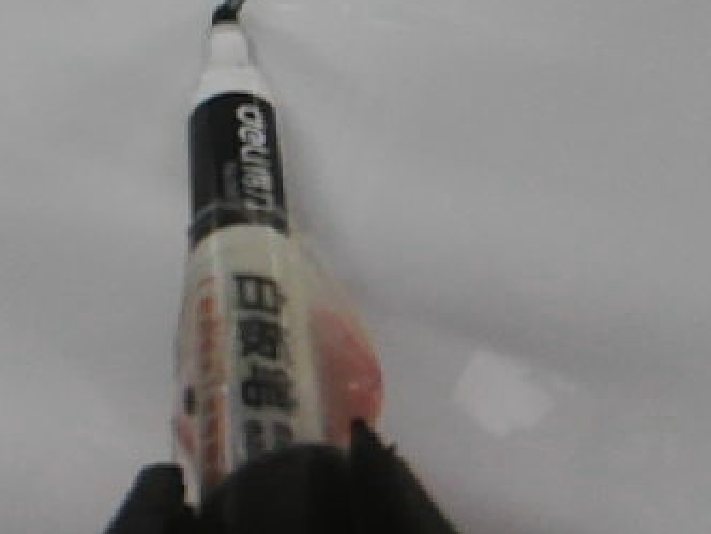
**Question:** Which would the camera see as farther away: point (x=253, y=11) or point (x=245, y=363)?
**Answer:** The farther one is point (x=253, y=11).

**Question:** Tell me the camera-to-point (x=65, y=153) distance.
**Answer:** I'd say 21.7 cm.

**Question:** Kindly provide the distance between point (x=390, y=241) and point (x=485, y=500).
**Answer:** 5.2 cm

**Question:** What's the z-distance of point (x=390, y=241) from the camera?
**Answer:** That's 19.7 cm.

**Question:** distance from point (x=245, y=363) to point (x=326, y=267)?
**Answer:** 7.0 cm or so.

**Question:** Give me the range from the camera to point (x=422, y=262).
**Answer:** Roughly 19.6 cm from the viewpoint.

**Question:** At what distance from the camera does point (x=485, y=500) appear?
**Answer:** It's about 20.2 cm away.

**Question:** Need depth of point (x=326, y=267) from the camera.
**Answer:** Looks like 20.1 cm.

